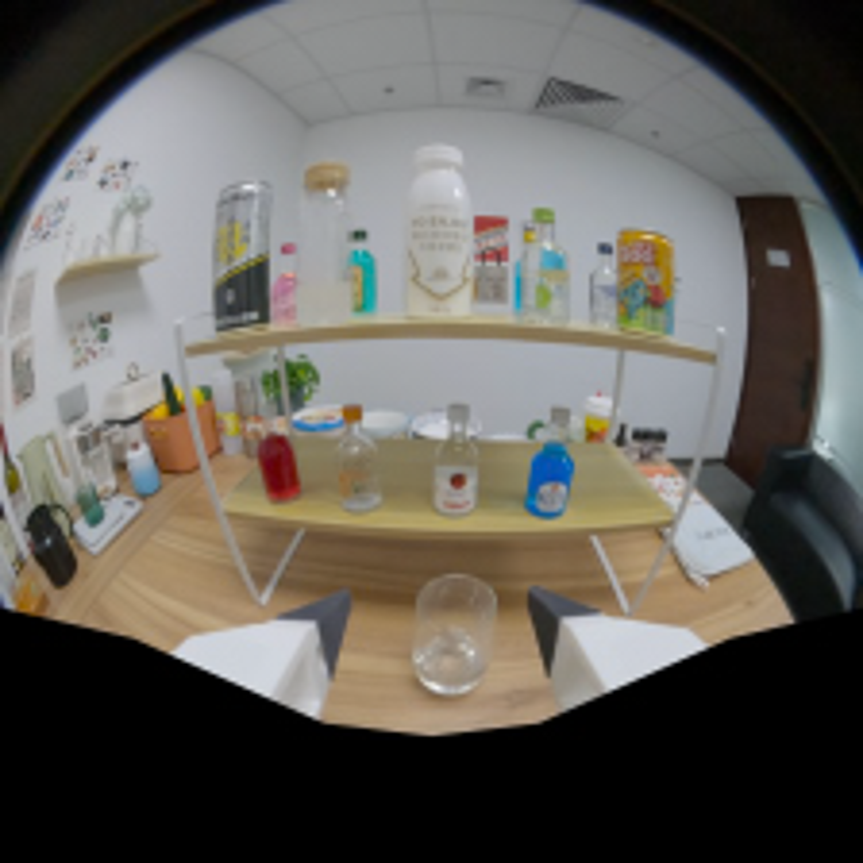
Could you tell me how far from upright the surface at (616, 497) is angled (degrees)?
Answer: ~89 deg.
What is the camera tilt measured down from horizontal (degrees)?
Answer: ~22 deg.
